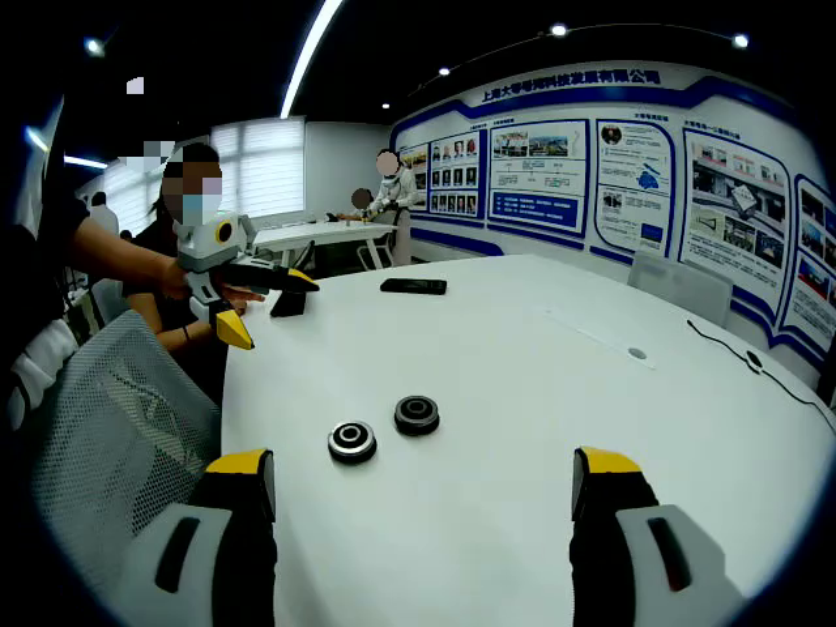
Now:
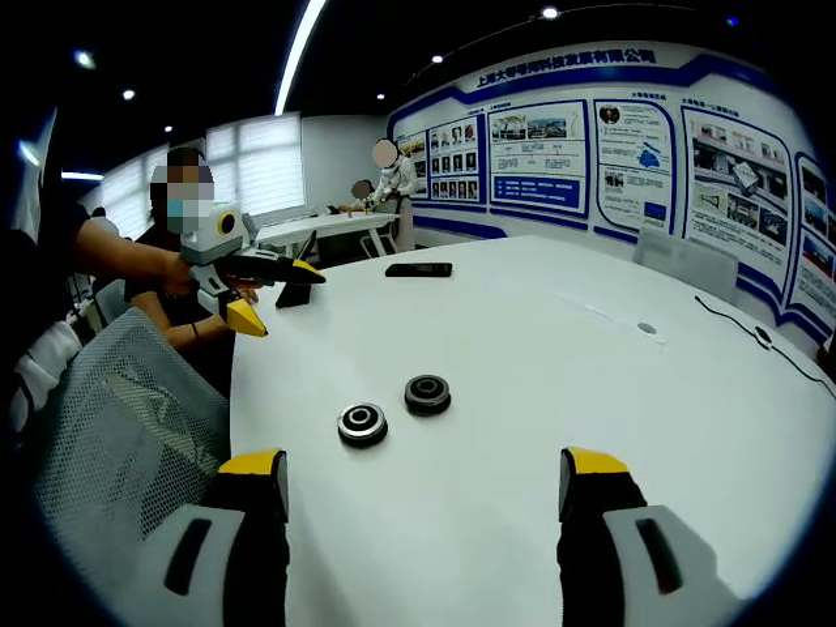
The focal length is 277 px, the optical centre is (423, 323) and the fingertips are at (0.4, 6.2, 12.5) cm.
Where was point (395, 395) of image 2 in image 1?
[385, 413]
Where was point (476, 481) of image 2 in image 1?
[463, 500]
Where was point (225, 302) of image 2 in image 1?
[215, 311]
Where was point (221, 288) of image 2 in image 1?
[213, 297]
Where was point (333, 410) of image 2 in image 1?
[324, 425]
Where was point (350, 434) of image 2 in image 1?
[340, 451]
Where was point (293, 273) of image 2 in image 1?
[288, 281]
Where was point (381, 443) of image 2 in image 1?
[370, 460]
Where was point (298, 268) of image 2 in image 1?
[293, 277]
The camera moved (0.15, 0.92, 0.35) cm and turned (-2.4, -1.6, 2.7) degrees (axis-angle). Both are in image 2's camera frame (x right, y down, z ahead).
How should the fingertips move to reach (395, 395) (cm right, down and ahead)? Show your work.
Match in image 1: (385, 413)
Lens distortion: small
Corrected for the turn = (385, 413) rotated by (2.4, 1.6, -2.7) degrees = (397, 402)
Shift in y = 402 - 395 = 7 px, too small to triangulate
Depth by eye: about 28.0 cm
Right of the camera: about -3.0 cm
Down from the camera: about 7.5 cm
Offset = (right, down, depth) - fingertips = (-3.0, 7.5, 28.0) - (0.4, 6.2, 12.5) = (-3.4, 1.3, 15.5) cm
Between the fingers? no
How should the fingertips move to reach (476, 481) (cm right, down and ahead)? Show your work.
Match in image 1: (463, 500)
Lens distortion: too large to triangulate
Depth by eye: about 18.5 cm
Right of the camera: about 4.0 cm
Down from the camera: about 12.1 cm
Offset = (right, down, depth) - fingertips = (4.0, 12.1, 18.5) - (0.4, 6.2, 12.5) = (3.6, 5.9, 6.0) cm
Between the fingers? no
